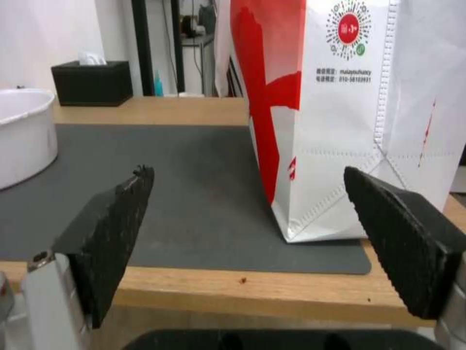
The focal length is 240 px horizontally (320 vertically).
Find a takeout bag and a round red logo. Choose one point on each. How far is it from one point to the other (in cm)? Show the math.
Takeout bag: pixel (355, 83), depth ~ 25.1 cm
Round red logo: pixel (348, 27), depth ~ 24.0 cm
Difference in the image plane ~ 4.2 cm
Depth difference = 25.1 - 24.0 = 1.1 cm
Total distance = sqrt(difference in the image plane**2 + depth difference**2) = sqrt(4.2**2 + 1.1**2) = 4.3 cm
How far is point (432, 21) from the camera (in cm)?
23.4
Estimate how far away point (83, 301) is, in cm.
7.2
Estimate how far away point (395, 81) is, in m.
0.249
